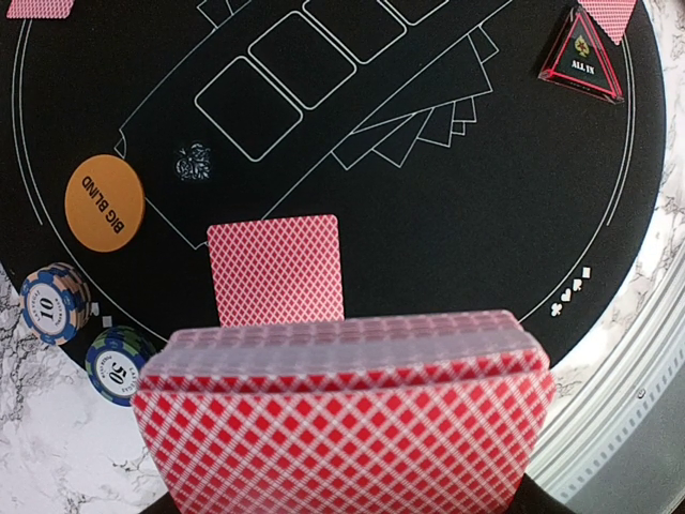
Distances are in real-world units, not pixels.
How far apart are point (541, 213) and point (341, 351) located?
0.590 ft

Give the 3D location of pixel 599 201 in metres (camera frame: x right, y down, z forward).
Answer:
(0.160, -0.040, 0.190)

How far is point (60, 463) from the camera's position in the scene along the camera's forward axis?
18.1cm

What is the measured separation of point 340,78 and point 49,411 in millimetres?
275

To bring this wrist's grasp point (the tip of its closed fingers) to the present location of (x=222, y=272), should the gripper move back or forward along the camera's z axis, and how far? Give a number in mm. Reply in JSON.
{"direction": "forward", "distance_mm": 76}

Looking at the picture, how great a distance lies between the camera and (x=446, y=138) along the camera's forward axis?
6.71 inches

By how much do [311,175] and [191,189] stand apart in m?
0.059

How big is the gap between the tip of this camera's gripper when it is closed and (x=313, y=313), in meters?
0.093

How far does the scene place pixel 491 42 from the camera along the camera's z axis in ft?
0.532

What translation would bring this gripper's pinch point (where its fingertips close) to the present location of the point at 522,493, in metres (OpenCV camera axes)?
(0.034, -0.008, -0.037)

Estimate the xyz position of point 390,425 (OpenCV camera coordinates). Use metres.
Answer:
(0.006, 0.022, 0.045)

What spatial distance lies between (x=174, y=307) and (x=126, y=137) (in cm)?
9.0

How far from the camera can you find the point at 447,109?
16.8 cm

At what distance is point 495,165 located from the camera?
0.177 metres

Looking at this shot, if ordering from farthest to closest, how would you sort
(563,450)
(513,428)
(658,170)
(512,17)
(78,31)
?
(563,450) → (658,170) → (512,17) → (78,31) → (513,428)

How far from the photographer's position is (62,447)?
0.587ft

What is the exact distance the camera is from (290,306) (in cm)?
17.7

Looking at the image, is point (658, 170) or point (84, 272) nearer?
point (84, 272)

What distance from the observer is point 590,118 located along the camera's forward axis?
0.585 ft

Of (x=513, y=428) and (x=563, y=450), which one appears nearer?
(x=513, y=428)

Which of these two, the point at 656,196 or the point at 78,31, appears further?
the point at 656,196

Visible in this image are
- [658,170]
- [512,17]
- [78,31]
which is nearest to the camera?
[78,31]

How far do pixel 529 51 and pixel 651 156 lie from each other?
0.413ft

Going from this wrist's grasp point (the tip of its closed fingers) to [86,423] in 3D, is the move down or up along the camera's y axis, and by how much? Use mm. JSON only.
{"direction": "down", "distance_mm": 51}

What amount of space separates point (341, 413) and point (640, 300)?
0.285 metres

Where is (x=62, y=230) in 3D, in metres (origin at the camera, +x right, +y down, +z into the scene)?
(-0.154, -0.018, 0.152)

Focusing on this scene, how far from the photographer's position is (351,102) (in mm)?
161
